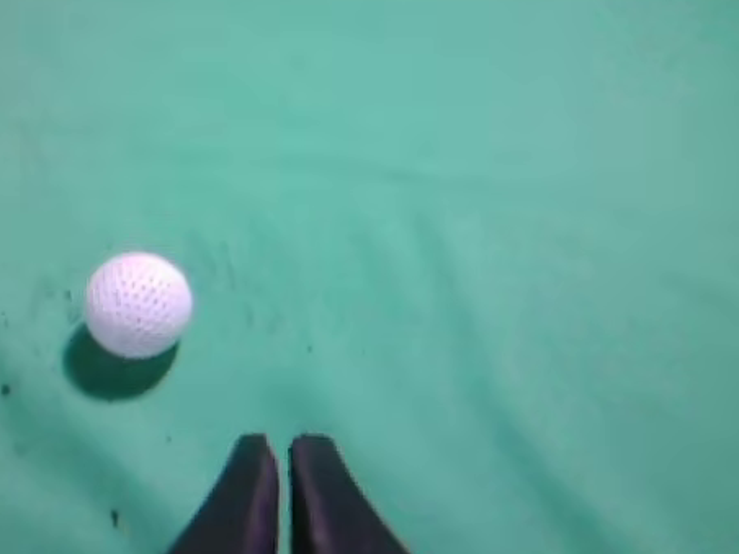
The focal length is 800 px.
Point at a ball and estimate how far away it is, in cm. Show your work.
Location: (139, 296)
Edge pixels: (85, 305), (192, 305)
Span in the image = 192 − 85 = 107 px
True span ≈ 3.8 cm
Depth = focal length × true span / span in the image = 800 × 3.8 / 107 = 28.4 cm
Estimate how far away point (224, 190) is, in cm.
34.8
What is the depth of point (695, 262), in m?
0.323
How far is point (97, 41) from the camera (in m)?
0.396
